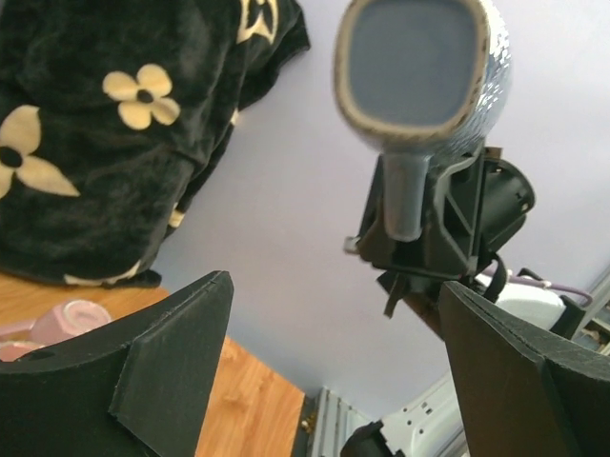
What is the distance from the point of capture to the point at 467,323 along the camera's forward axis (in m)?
0.115

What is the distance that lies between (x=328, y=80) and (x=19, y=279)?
23.53 inches

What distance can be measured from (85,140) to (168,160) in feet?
0.384

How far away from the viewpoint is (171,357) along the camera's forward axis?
0.100 m

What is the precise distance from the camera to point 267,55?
73.8 cm

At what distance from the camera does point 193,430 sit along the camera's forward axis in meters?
0.116

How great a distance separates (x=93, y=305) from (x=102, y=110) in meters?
0.282

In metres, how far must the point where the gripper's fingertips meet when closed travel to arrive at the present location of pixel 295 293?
0.716

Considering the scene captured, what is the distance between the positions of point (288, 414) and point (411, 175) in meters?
0.673

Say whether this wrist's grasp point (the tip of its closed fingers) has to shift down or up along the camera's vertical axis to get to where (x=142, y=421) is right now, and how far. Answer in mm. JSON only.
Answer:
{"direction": "down", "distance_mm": 20}

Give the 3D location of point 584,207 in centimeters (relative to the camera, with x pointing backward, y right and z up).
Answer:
(-77.4, 55.7, 4.3)

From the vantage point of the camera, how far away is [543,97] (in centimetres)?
74.7

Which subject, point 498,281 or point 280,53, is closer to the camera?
point 498,281

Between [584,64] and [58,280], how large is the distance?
3.162 feet

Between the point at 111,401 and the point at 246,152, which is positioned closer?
the point at 111,401

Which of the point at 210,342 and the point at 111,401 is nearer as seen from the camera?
the point at 111,401

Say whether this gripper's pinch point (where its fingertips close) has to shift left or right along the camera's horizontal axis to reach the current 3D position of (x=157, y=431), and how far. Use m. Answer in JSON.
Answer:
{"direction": "left", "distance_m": 0.044}

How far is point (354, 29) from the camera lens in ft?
0.386

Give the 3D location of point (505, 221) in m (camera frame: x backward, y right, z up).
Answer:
(-0.318, 0.161, 0.006)

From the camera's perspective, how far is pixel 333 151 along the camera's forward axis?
2.647 feet

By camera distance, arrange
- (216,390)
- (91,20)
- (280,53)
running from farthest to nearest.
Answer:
(280,53), (216,390), (91,20)

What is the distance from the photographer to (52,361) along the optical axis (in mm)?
72

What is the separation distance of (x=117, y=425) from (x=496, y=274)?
381 mm

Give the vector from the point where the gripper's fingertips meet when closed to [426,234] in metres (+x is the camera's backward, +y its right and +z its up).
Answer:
(-0.046, 0.048, 0.017)

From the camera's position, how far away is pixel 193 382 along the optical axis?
0.377ft

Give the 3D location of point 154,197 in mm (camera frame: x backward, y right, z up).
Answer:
(-680, -240, 50)

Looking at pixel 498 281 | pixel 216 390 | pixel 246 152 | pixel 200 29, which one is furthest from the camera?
pixel 246 152
